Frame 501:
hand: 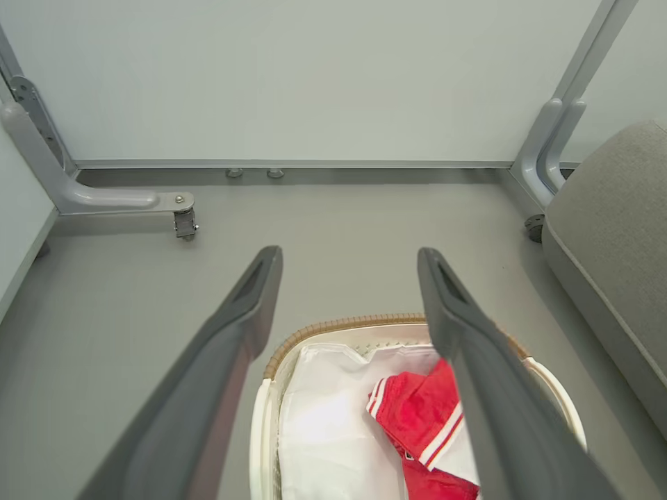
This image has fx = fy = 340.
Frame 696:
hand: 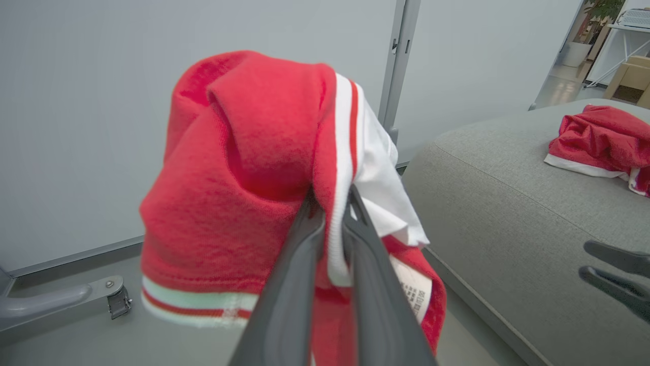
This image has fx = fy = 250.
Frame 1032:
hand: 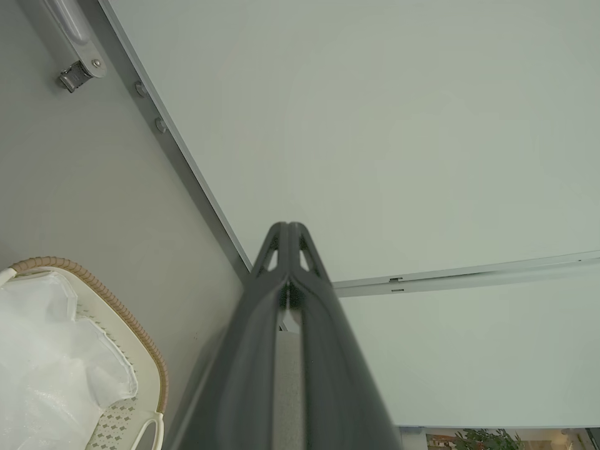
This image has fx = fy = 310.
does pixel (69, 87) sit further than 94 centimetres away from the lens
no
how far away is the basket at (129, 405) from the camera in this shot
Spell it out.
forty-three centimetres
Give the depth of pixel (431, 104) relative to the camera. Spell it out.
fifty-eight centimetres
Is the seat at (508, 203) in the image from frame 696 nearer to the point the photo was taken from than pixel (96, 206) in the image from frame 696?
yes
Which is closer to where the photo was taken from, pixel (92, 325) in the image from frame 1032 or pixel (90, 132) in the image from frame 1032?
pixel (92, 325) in the image from frame 1032
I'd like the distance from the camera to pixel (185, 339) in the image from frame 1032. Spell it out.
seventy-one centimetres
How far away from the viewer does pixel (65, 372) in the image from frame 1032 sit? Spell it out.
forty centimetres
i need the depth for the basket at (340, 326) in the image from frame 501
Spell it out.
thirty-eight centimetres
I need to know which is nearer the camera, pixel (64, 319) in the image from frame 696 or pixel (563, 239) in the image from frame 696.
pixel (563, 239) in the image from frame 696
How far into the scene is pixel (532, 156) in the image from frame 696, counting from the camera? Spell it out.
forty-five centimetres
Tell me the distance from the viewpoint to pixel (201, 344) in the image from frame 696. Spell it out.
forty-seven centimetres
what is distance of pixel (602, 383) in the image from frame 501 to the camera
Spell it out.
fifty-two centimetres
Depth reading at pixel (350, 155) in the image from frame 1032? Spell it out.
sixty-seven centimetres
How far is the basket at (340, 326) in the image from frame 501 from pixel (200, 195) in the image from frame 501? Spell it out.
forty-nine centimetres
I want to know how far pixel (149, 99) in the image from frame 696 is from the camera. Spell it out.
forty-six centimetres
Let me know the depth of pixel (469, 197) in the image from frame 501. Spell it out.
eighty-one centimetres
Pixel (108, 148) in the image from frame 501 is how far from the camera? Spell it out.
sixty-two centimetres
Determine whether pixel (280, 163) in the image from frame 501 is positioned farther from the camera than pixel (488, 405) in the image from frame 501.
yes
